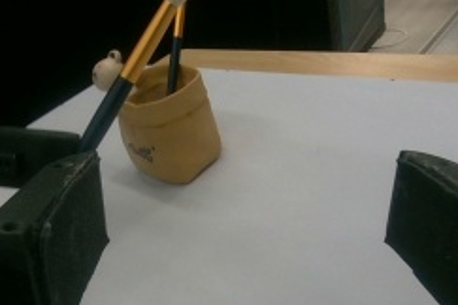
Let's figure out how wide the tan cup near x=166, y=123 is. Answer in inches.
~2.9 inches.
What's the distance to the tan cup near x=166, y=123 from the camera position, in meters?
~0.303 meters.
